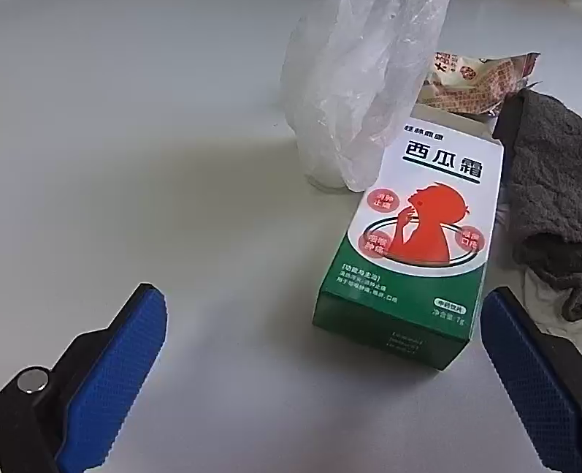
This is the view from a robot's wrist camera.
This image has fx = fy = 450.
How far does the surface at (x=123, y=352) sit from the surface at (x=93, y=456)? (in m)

0.027 m

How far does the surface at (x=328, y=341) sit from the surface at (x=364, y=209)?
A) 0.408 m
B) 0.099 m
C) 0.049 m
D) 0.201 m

C

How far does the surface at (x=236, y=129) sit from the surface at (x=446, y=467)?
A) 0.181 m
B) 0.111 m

A

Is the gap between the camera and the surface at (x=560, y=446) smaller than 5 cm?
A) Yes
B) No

B

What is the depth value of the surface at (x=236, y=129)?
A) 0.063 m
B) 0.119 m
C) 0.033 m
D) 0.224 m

D

